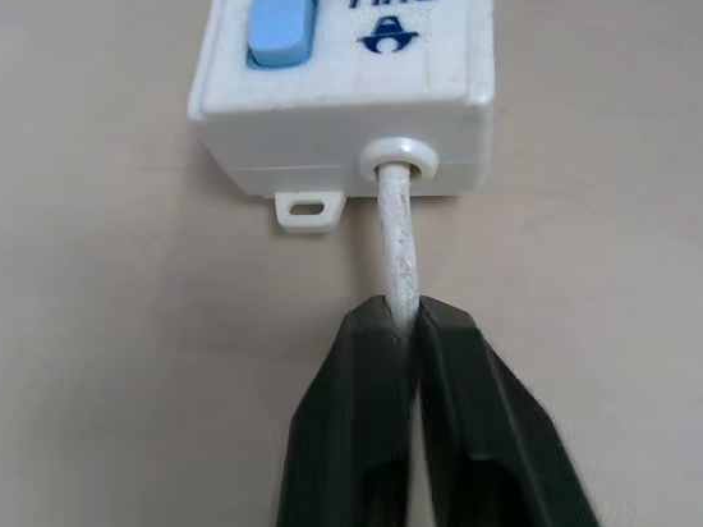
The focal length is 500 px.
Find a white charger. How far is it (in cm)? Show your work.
Location: (334, 74)
Endpoints: (189, 100), (494, 100)
Span in the image = 494 - 189 = 305 px
True span ≈ 5.7 cm
Distance from the camera = focal length * true span / span in the image = 500 * 5.7 / 305 = 9.3 cm
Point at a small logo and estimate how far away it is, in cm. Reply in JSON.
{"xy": [389, 27], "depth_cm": 9.4}
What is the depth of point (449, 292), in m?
0.112
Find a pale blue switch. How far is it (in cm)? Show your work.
Location: (283, 8)
Endpoints: (249, 23), (313, 23)
Span in the image = 313 - 249 = 64 px
True span ≈ 1.2 cm
Distance from the camera = focal length * true span / span in the image = 500 * 1.2 / 64 = 9.4 cm
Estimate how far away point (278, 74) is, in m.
0.094
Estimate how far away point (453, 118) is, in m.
0.091
